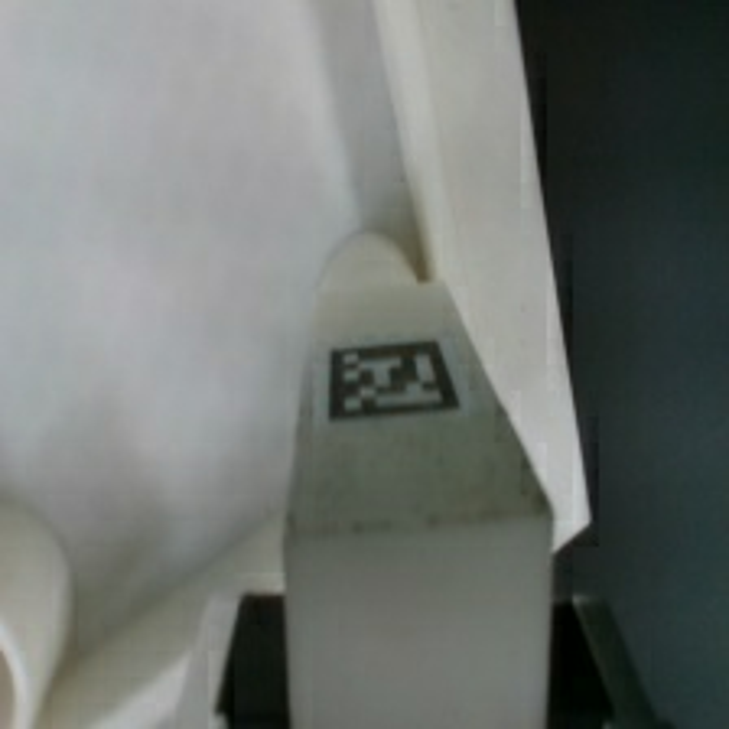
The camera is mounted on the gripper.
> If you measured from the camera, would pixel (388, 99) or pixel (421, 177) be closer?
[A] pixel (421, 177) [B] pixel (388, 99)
[A] pixel (421, 177)
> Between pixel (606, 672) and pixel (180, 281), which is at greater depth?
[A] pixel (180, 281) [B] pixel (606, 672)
[A] pixel (180, 281)
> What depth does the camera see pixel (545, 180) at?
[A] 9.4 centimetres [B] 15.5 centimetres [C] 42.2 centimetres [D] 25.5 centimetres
[B] 15.5 centimetres
